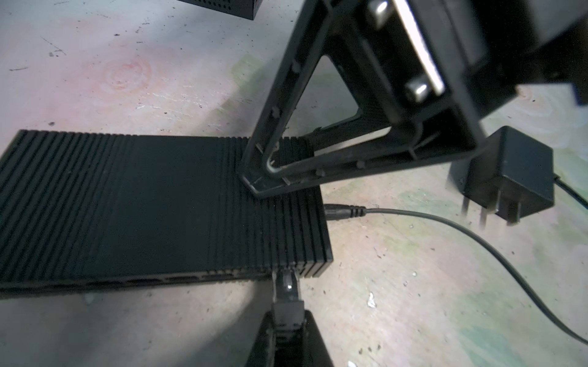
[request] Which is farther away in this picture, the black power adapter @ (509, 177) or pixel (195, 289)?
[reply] black power adapter @ (509, 177)
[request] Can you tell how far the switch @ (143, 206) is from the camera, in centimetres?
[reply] 9.8
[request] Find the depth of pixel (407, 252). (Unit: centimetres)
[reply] 12.3
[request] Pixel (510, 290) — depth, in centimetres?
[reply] 12.1
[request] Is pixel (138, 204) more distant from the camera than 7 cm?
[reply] yes
